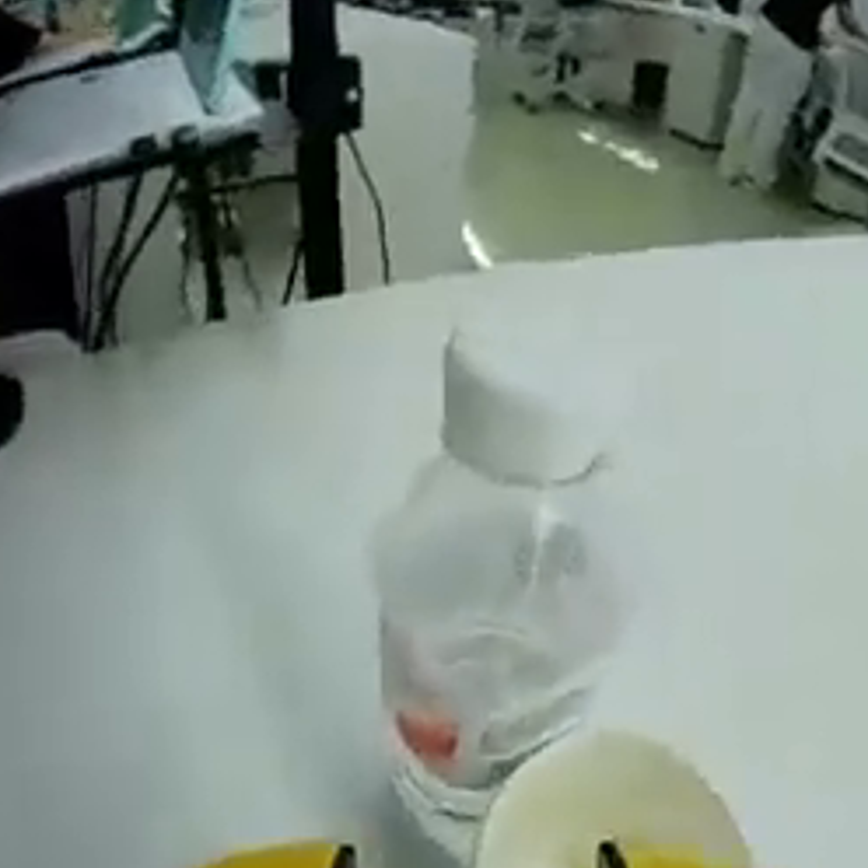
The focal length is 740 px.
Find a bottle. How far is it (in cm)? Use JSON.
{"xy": [498, 554], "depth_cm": 14.7}
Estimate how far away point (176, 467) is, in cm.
36.9
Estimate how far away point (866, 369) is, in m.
0.485
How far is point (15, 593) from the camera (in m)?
0.301
